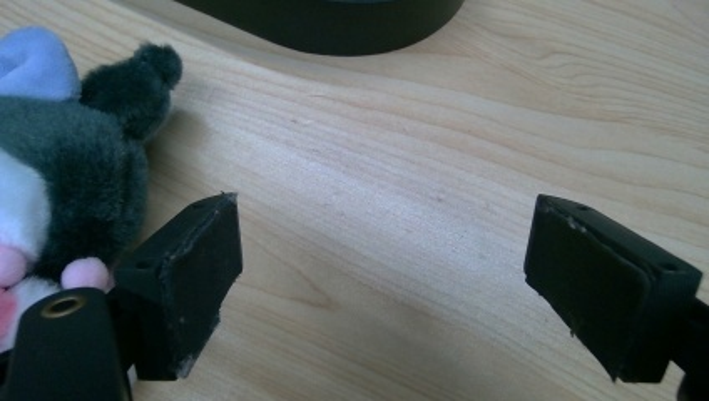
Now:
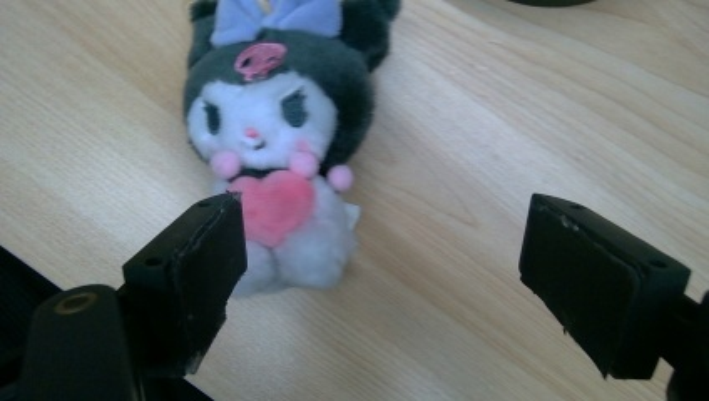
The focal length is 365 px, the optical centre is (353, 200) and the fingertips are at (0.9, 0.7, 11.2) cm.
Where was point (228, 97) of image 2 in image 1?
out of view
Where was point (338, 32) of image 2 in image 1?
[74, 95]
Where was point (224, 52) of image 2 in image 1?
out of view
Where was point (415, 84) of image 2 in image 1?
[230, 151]
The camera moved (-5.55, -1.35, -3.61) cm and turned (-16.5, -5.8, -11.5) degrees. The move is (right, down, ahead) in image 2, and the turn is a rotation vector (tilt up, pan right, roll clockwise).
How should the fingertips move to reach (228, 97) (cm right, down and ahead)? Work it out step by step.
Match in image 1: out of view, so can't triangulate
Depth by eye ~ 12.4 cm
Right of the camera = (x - centre x) * depth / focal length = (228 - 353) * 12.4 / 365 = -4.2 cm
Down from the camera = (y - centre y) * depth / focal length = (97 - 200) * 12.4 / 365 = -3.5 cm
From the fingertips = (right, down, depth) - fingertips = (-4.2, -3.5, 12.4) - (0.9, 0.7, 11.2) = (-5.1, -4.2, 1.2) cm
Between the fingers? no
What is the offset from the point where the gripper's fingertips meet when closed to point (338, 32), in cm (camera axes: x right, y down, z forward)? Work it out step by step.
Match in image 1: (74, 95)
Lens distortion: small
With the camera's turn undone = (74, 95) rotated by (16.5, 5.8, 11.5) degrees = (130, -78)
Shift in x = 130 - 338 = -208 px
Pixels from centre = 130 - 353 = -223 px
Depth = (focal length * move right - pixels from centre * move ahead) / shift = (365 * (-5.55) - (-223) * (-3.61)) / (-208) = (-2025.75 - 805.03) / (-208) = -2830.78 / (-208) = 13.6 cm
Right of the camera = (x - centre x) * depth / focal length = (338 - 353) * 13.6 / 365 = -0.6 cm
Down from the camera = (y - centre y) * depth / focal length = (32 - 200) * 13.6 / 365 = -6.3 cm
From the fingertips = (right, down, depth) - fingertips = (-0.6, -6.3, 13.6) - (0.9, 0.7, 11.2) = (-1.5, -7.0, 2.4) cm
Between the fingers? no
